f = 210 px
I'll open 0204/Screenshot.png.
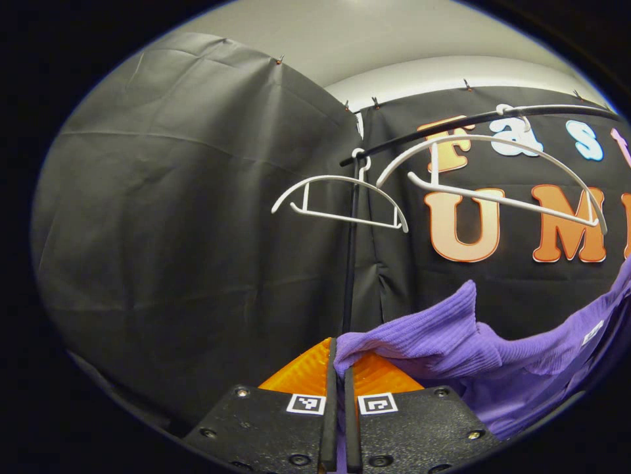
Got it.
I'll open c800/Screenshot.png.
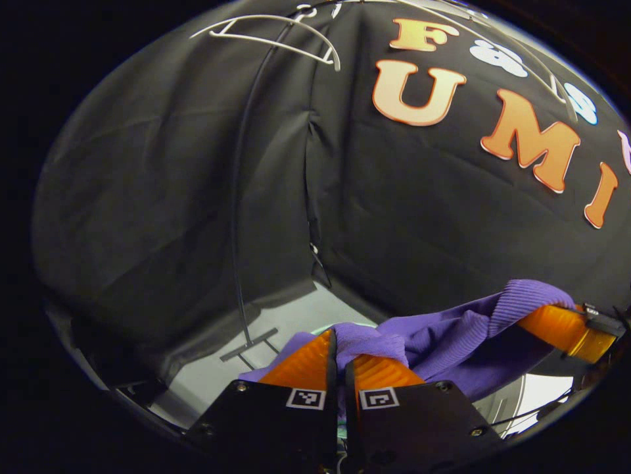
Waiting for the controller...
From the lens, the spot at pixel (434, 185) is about six hundred four millimetres away.
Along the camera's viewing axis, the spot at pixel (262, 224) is eight hundred thirteen millimetres out.
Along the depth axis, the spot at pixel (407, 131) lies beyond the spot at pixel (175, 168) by one hundred thirty-eight millimetres.
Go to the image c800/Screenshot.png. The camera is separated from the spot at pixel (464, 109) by four hundred eleven millimetres.
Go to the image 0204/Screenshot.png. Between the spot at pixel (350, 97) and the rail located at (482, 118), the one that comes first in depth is the rail located at (482, 118).
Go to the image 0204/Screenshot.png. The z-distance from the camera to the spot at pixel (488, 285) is five hundred fifty-two millimetres.
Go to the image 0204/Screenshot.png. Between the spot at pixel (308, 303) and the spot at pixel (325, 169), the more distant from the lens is the spot at pixel (325, 169).
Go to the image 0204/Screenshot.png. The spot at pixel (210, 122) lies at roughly four hundred twenty-nine millimetres from the camera.
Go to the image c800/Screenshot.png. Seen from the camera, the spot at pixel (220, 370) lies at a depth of six hundred fifty-six millimetres.
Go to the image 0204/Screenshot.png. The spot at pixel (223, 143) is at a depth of four hundred seventy millimetres.
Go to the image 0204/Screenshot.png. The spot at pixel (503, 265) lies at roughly five hundred nine millimetres from the camera.
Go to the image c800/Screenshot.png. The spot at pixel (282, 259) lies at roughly nine hundred fifty-six millimetres from the camera.
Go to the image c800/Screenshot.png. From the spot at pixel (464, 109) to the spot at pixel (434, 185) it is three hundred thirty millimetres.
